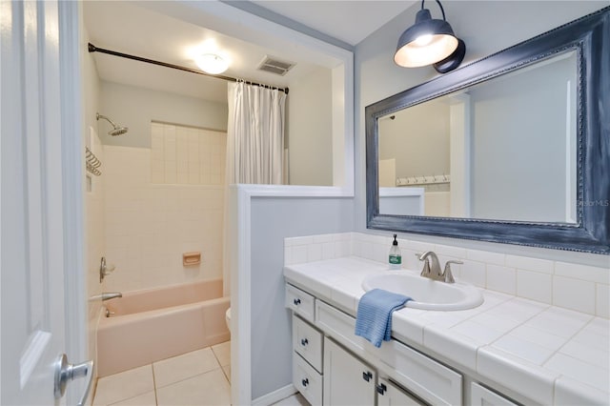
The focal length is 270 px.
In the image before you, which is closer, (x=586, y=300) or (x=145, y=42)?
(x=586, y=300)

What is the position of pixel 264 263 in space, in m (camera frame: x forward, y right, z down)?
(1.71, -0.25, 0.38)

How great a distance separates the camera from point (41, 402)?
0.44m

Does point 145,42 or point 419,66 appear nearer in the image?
point 419,66

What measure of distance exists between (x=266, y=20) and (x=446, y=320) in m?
1.82

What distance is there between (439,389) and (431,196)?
96 centimetres

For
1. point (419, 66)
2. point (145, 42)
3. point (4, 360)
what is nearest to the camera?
point (4, 360)

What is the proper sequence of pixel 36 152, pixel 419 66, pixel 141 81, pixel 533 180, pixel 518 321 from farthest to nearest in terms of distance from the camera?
pixel 141 81
pixel 419 66
pixel 533 180
pixel 518 321
pixel 36 152

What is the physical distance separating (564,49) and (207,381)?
2736 mm

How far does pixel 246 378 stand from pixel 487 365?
1.37m

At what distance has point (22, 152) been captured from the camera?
1.35ft

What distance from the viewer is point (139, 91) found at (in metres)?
2.85

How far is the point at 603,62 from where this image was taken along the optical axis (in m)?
0.95

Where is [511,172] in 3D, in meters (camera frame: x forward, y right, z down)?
(1.22, 0.92, -0.14)

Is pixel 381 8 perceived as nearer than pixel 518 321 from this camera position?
No

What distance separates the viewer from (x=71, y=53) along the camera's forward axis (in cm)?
104

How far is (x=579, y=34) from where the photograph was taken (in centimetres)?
100

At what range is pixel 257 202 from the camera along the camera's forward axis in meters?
1.67

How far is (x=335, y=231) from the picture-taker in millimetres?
1993

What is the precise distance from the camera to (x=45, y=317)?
500 millimetres

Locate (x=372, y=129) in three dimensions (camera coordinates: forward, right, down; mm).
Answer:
(1878, 463, -509)

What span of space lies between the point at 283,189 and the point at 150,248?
1.99 m

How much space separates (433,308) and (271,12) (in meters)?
1.83
